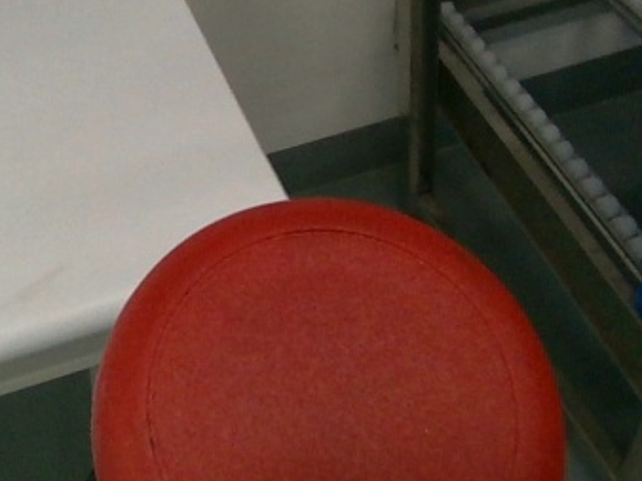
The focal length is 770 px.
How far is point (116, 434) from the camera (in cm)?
6.3
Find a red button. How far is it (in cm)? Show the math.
Location: (331, 426)
Endpoints: (92, 421), (563, 421)
Size in the image = 563 - 92 = 471 px
Physical size ≈ 4.0 cm
Distance = focal length · physical size / size in the image = 770 · 4.0 / 471 = 6.5 cm
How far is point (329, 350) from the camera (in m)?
0.064
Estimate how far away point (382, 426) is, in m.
0.062
